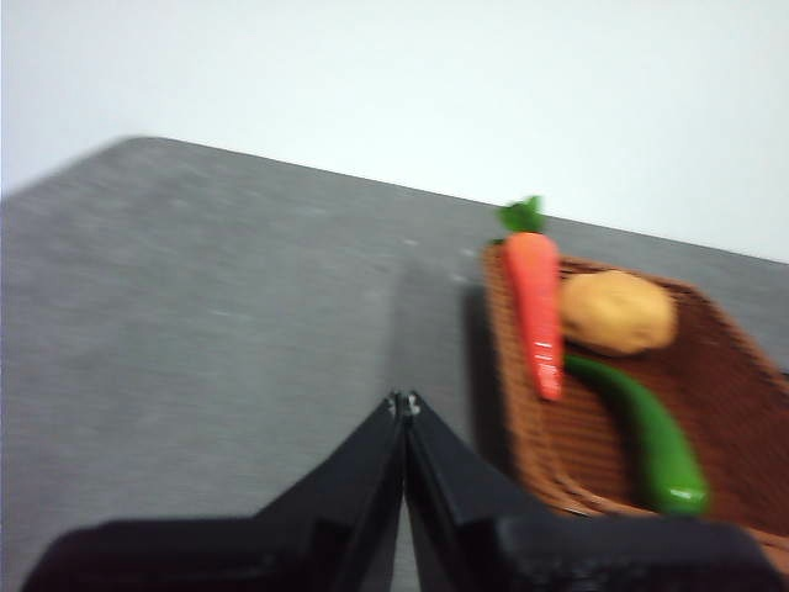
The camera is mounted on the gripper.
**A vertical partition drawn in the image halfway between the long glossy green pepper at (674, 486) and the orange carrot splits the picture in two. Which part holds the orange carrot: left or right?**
left

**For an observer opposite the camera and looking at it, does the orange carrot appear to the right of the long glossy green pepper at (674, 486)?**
yes

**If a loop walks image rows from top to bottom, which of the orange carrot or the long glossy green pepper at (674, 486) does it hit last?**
the long glossy green pepper

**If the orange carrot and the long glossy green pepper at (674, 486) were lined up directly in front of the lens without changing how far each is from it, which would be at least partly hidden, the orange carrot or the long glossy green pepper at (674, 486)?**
the orange carrot

